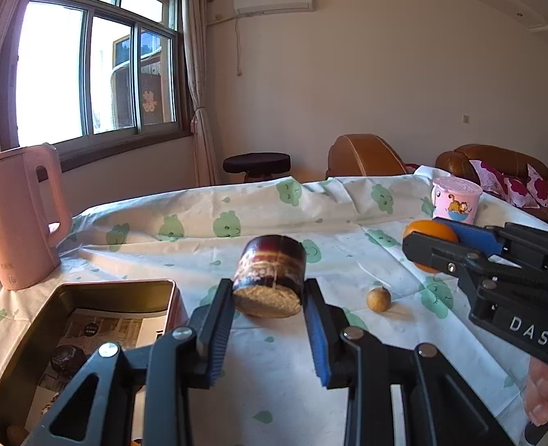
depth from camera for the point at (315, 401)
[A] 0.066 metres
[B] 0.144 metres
B
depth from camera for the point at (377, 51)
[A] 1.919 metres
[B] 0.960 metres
A
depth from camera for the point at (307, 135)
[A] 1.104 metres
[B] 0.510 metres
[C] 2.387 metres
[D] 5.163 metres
C
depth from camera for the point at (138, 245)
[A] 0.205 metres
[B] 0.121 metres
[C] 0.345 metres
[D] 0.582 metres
C
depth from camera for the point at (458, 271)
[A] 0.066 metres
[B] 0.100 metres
B
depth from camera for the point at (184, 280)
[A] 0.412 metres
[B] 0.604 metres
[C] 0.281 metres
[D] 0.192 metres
C
